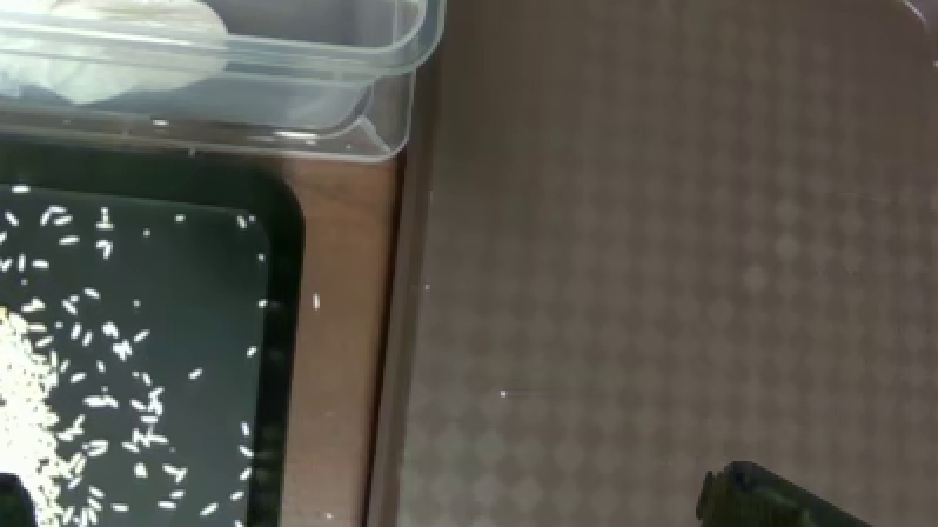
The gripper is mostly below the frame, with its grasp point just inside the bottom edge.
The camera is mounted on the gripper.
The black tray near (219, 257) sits 31.6 cm from the camera.
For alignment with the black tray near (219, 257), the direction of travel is left.
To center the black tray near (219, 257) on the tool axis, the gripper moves 5.9 cm left and 7.4 cm down.
